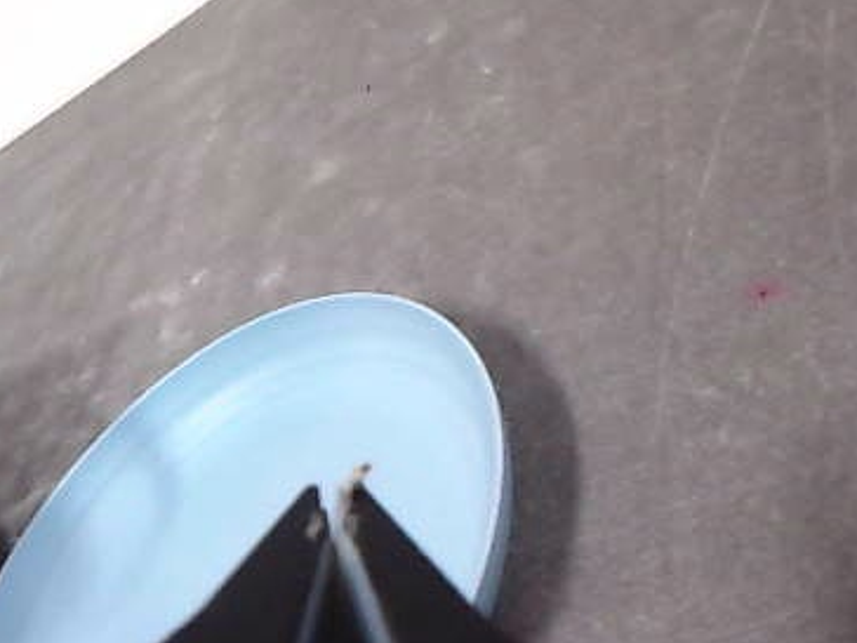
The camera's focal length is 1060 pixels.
1. side-to-side offset of the blue plate located at (246, 502) from fingertips
Something like 2.9 cm to the left.
2. Along the gripper's axis, how far is the blue plate located at (246, 502) ahead of the jaws?
18.6 cm more.
